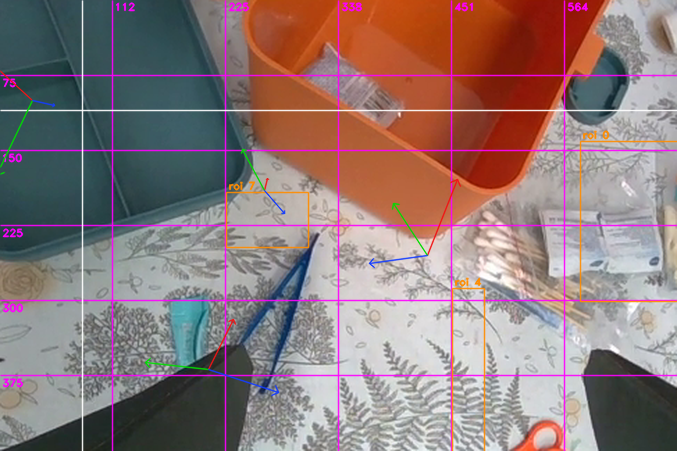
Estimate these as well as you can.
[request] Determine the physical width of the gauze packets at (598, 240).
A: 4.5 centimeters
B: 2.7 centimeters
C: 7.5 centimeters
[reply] A
